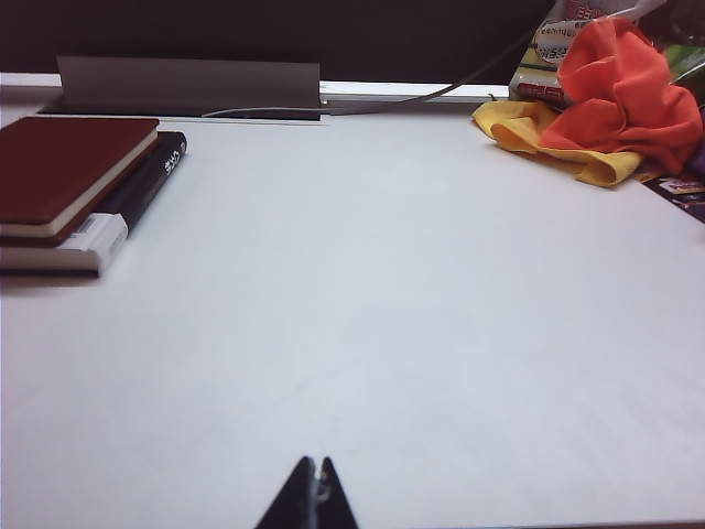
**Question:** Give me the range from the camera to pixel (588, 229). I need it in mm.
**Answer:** Roughly 457 mm from the viewpoint.

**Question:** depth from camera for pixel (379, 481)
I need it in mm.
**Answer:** I'd say 239 mm.

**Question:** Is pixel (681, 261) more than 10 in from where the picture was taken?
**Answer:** yep

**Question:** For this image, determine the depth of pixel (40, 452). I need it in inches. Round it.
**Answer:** That's 10 in.

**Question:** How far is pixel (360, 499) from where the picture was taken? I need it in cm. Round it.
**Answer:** 23 cm, roughly.

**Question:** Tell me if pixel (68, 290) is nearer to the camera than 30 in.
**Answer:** yep

